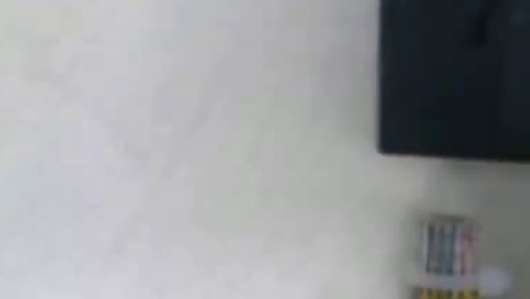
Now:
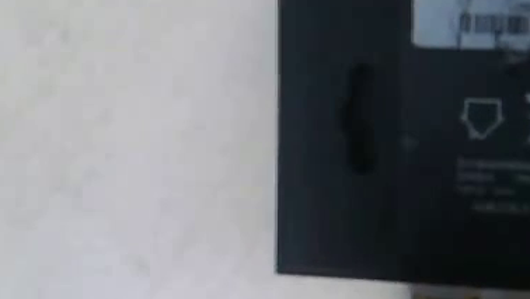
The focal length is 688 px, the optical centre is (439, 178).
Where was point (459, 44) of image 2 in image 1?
out of view
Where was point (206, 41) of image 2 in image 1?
out of view
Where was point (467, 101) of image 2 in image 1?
out of view
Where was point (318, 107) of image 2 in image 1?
out of view
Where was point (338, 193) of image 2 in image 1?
[443, 69]
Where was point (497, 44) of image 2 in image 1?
out of view
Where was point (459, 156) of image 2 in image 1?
out of view
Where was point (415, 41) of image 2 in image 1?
out of view
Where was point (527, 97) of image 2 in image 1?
out of view
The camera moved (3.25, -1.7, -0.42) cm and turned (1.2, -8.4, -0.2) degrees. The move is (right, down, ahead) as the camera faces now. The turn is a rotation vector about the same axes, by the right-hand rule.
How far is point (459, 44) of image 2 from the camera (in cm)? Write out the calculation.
Same point in image 1: out of view, so can't triangulate
Estimated depth: about 10.6 cm
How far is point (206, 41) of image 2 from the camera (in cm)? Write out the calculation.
Same point in image 1: out of view, so can't triangulate
Estimated depth: about 13.3 cm
